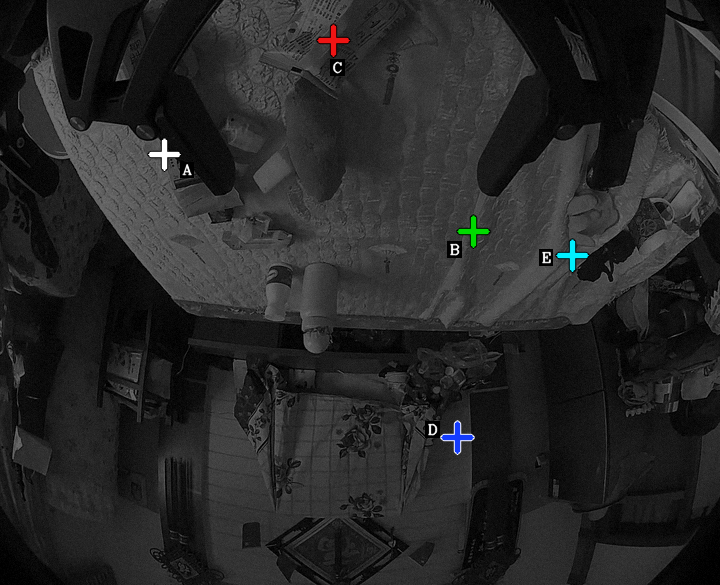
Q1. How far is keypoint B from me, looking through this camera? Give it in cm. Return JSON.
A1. {"estimate_cm": 45.2}

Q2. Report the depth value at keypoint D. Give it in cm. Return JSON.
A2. {"estimate_cm": 165.8}

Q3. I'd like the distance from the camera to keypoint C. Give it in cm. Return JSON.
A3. {"estimate_cm": 16.2}

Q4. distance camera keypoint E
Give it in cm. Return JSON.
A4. {"estimate_cm": 46.0}

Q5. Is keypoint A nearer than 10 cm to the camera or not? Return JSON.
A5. {"estimate": false}

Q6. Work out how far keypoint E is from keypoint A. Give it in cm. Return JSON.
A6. {"estimate_cm": 69.5}

